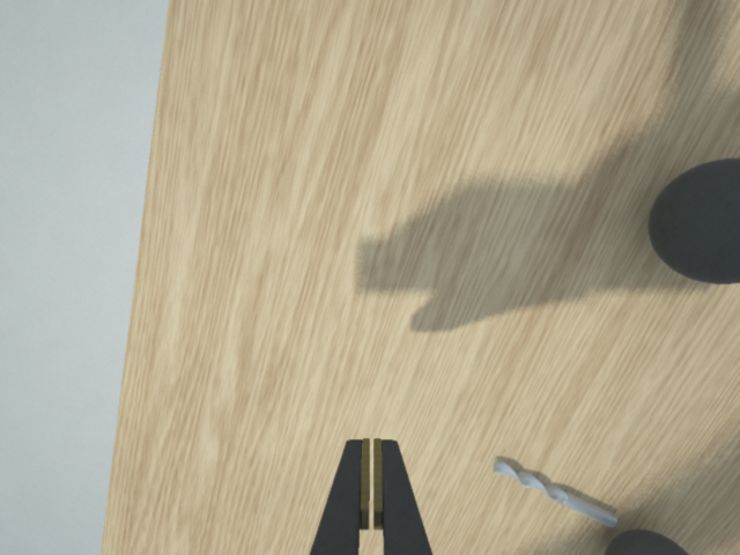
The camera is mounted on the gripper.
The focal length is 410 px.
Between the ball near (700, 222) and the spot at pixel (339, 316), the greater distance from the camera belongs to the spot at pixel (339, 316).
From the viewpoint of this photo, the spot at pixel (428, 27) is 14 centimeters away.
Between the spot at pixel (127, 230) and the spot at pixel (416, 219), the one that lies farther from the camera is the spot at pixel (127, 230).
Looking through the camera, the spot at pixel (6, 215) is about 98 centimeters away.
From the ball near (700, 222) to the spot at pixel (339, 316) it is 13 centimeters.
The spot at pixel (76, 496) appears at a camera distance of 127 centimeters.
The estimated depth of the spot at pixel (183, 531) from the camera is 22 centimeters.
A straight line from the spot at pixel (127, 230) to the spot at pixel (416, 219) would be 103 centimeters long.
